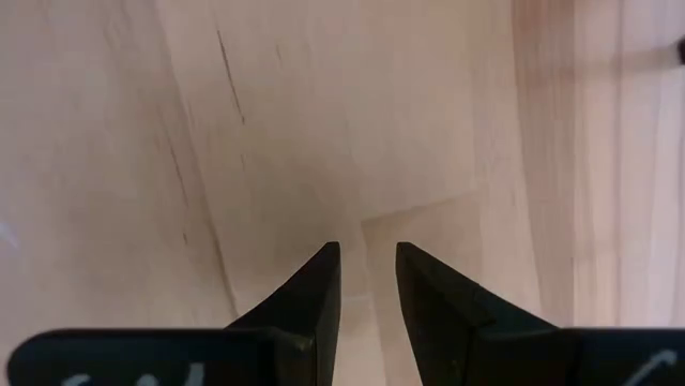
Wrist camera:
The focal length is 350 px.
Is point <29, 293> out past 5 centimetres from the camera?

Yes.

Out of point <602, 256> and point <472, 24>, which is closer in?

Pretty sure it's point <472, 24>.

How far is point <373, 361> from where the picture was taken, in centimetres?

Somewhere near 13.1 centimetres.

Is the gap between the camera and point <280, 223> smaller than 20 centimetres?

Yes.

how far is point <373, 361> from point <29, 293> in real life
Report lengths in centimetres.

Straight line: 11.0 centimetres.

